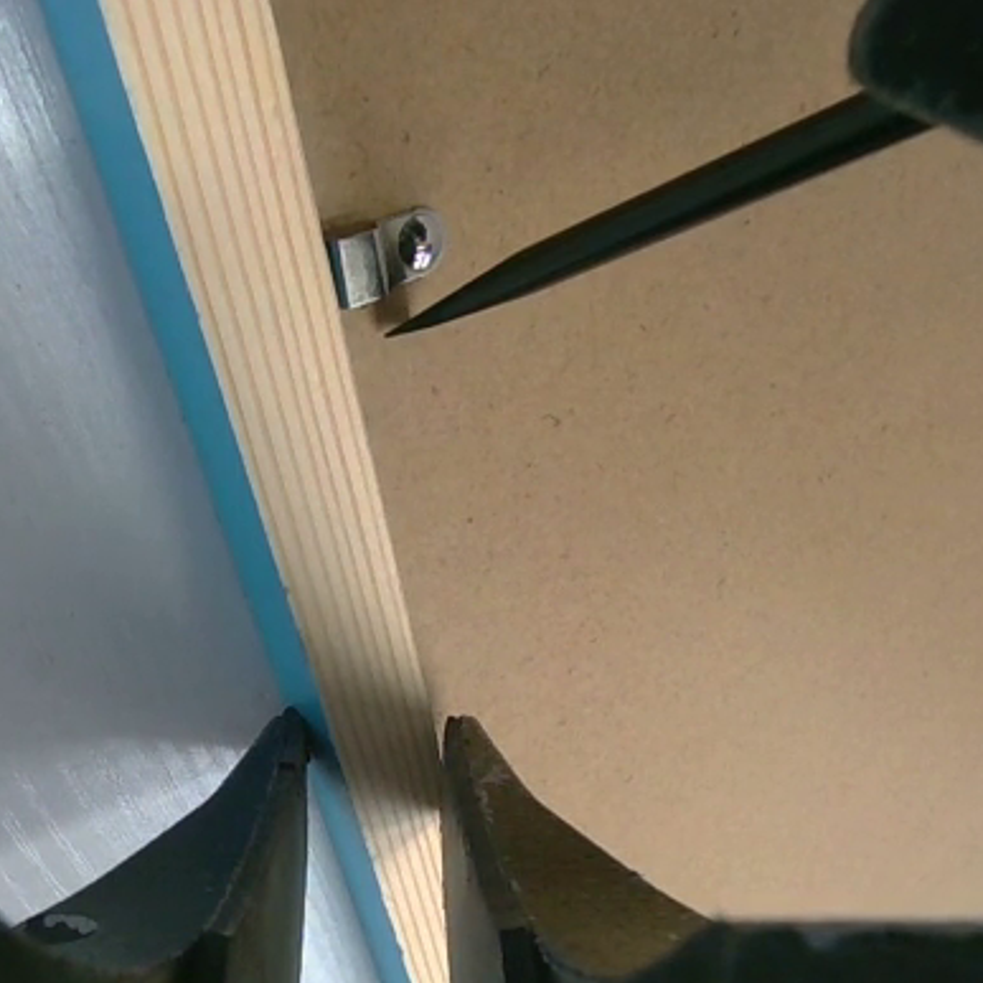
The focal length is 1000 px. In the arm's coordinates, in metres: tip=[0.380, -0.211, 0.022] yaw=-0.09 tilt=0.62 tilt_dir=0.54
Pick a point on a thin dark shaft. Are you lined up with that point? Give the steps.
Thin dark shaft: pixel (857, 125)
Spot straight below the gripper: (376, 737)
Offset right in the picture ≈ 0.015 m
Offset up in the picture ≈ 0.085 m
Picture right, in the arm's axes = (cos(yaw), sin(yaw)) = (cos(-0.09), sin(-0.09)) = (0.996, -0.090)
Picture up, in the arm's axes = (-sin(yaw), cos(yaw)) = (0.090, 0.996)
Move = offset right × picture right + offset up × picture up = 0.015 × (0.996, -0.090) + 0.085 × (0.090, 0.996) = (0.023, 0.083) m
New position = tip + move = (0.380, -0.211) + (0.023, 0.083) = (0.403, -0.128) m
Length of the move = √(0.023² + 0.083²) = 0.086 m
Lined up (within 0.02 m)? 0.086 ≥ 0.02, so no
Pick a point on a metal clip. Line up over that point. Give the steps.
Metal clip: pixel (394, 252)
Spot straight below the gripper: (376, 737)
Offset right in the picture ≈ 0.002 m
Offset up in the picture ≈ 0.069 m
Picture right, in the arm's axes = (cos(yaw), sin(yaw)) = (cos(-0.09), sin(-0.09)) = (0.996, -0.090)
Picture up, in the arm's axes = (-sin(yaw), cos(yaw)) = (0.090, 0.996)
Move = offset right × picture right + offset up × picture up = 0.002 × (0.996, -0.090) + 0.069 × (0.090, 0.996) = (0.008, 0.069) m
New position = tip + move = (0.380, -0.211) + (0.008, 0.069) = (0.388, -0.142) m
Length of the move = √(0.008² + 0.069²) = 0.069 m
Lined up already (within 0.02 m)? 0.069 ≥ 0.02, so no
